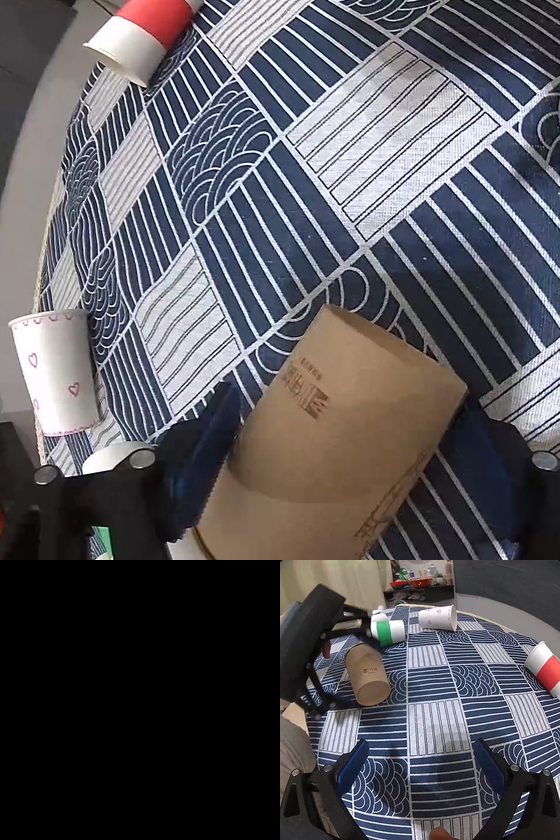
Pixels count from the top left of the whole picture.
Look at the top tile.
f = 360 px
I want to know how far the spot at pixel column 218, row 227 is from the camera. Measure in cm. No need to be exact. 19 cm
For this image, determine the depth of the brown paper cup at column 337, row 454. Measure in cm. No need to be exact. 8 cm
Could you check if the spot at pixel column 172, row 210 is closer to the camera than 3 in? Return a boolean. false
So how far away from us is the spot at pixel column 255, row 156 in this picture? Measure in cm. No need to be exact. 18 cm
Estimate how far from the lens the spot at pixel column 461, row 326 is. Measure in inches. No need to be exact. 4 in
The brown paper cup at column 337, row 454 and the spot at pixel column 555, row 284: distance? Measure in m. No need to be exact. 0.09 m
